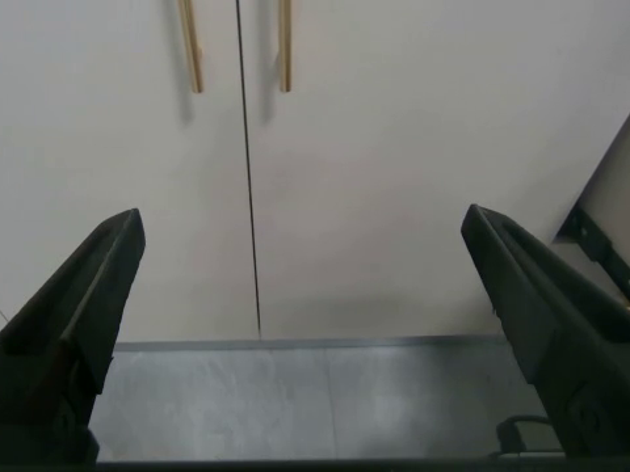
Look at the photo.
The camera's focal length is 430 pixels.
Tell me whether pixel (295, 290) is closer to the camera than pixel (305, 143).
no
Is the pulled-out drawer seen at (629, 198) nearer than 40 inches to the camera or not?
yes
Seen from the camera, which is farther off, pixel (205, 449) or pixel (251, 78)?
pixel (205, 449)
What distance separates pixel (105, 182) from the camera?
18.4 inches
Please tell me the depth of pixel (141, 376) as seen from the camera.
30.6 inches
